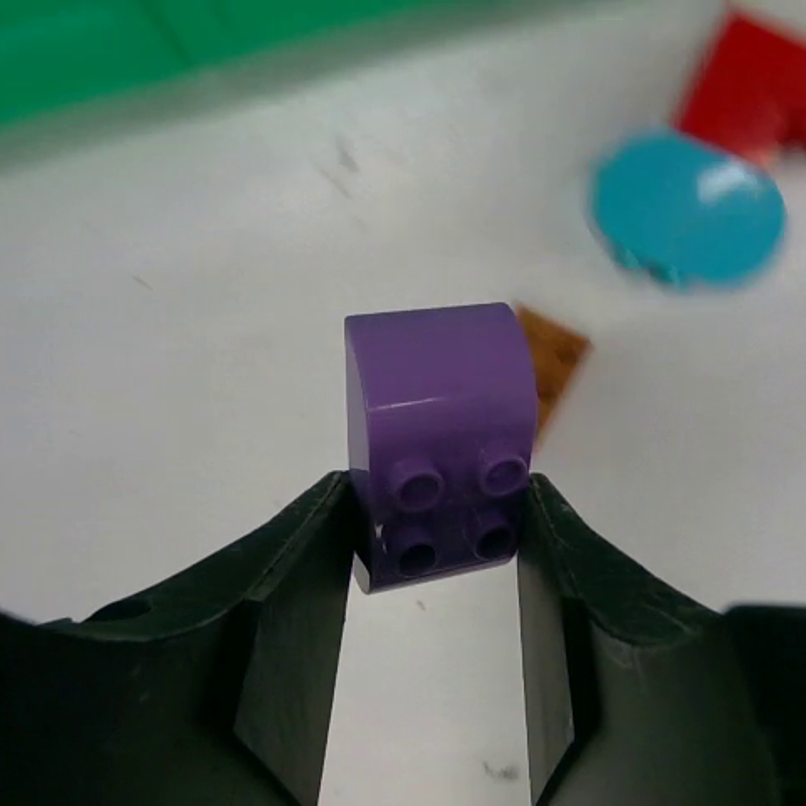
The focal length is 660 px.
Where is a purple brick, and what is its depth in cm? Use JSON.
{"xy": [440, 382], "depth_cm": 11.3}
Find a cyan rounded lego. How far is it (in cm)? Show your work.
Location: (687, 214)
Edge pixels: (597, 177), (774, 250)
Size in pixels = √((774 - 597)² + (250 - 177)²) = 191 px
Physical size ≈ 6.0 cm
Distance from the camera = focal length × physical size / size in pixels = 660 × 6.0 / 191 = 20.7 cm
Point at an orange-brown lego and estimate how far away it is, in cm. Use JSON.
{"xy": [556, 348], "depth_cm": 24.0}
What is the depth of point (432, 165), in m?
0.233
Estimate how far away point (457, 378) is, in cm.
11.4
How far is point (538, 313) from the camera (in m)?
0.243
